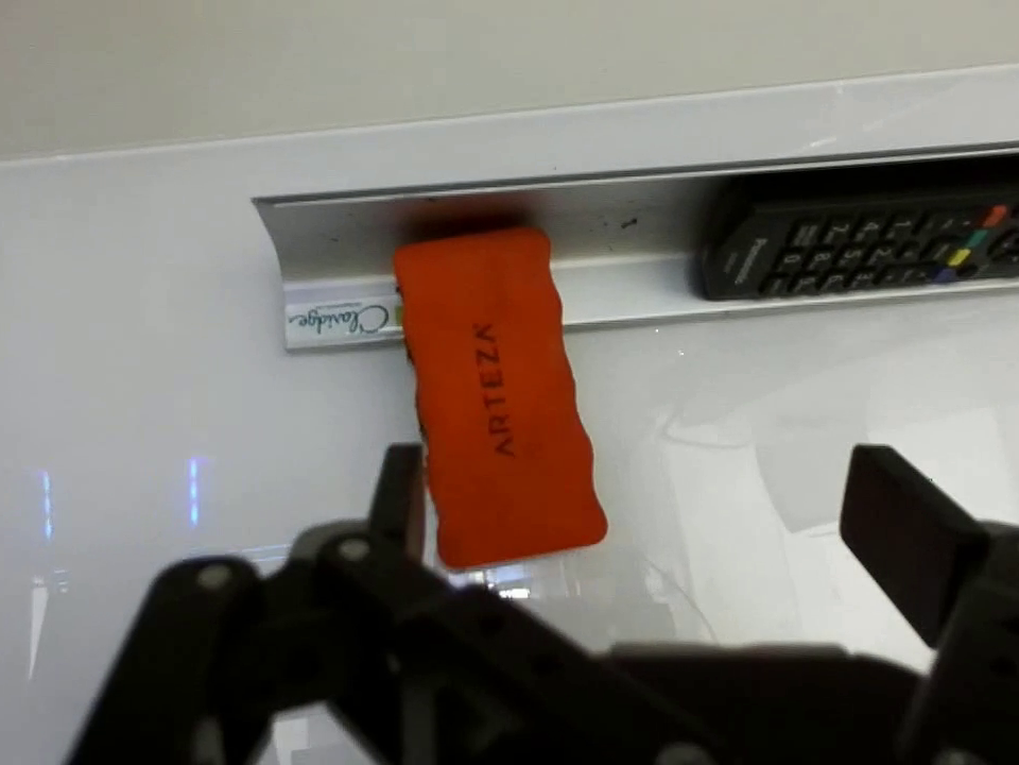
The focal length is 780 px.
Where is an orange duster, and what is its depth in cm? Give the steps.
Position in the image: (505, 398)
Edge pixels: (473, 228), (525, 559)
Size in pixels = sqrt((525 - 473)**2 + (559 - 228)**2) = 335 px
Real size ~ 11.2 cm
Depth = focal length * real size / size in pixels = 780 * 11.2 / 335 = 26.1 cm
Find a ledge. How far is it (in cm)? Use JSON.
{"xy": [342, 244], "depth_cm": 26.8}
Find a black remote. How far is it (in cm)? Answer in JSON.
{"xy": [904, 228], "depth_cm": 25.7}
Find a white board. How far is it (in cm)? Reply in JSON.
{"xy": [13, 392], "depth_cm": 28.5}
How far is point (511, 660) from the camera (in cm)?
8.5
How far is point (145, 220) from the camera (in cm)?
30.3
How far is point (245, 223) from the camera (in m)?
0.303
